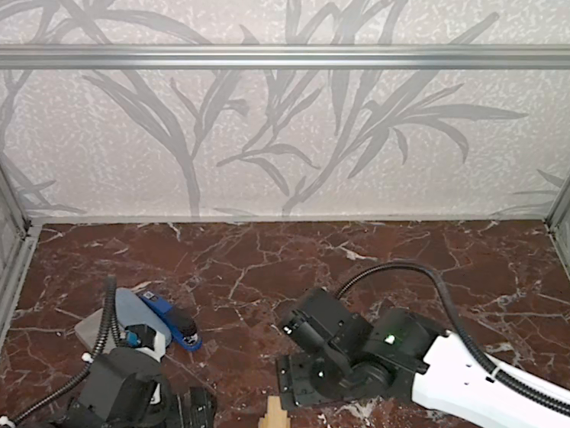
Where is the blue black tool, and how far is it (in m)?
(182, 329), 1.012 m
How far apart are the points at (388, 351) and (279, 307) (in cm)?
57.9
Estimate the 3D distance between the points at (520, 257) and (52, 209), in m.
1.021
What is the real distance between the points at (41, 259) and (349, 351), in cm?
82.3
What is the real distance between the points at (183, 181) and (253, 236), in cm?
19.1
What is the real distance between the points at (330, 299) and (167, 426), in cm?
24.0
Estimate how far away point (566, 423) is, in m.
0.458
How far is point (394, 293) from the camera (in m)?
1.118
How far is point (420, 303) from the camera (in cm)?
110.4
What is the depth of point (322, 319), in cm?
58.4
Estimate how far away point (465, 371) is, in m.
0.507
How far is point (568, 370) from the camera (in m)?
1.007
